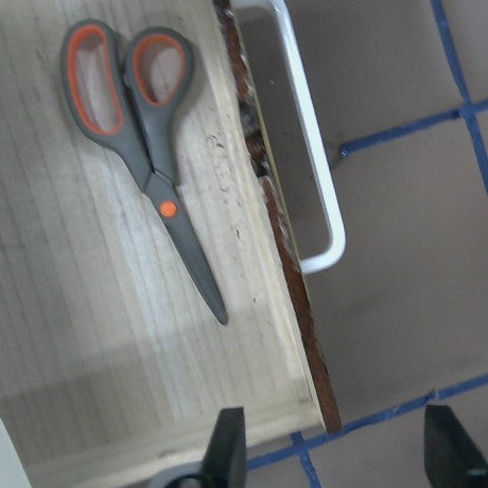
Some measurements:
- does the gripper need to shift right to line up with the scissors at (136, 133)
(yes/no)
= no
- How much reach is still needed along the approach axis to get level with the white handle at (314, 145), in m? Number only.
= 0.142
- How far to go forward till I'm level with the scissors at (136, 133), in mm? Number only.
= 152
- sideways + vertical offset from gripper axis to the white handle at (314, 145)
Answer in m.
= 0.002 left, 0.107 up
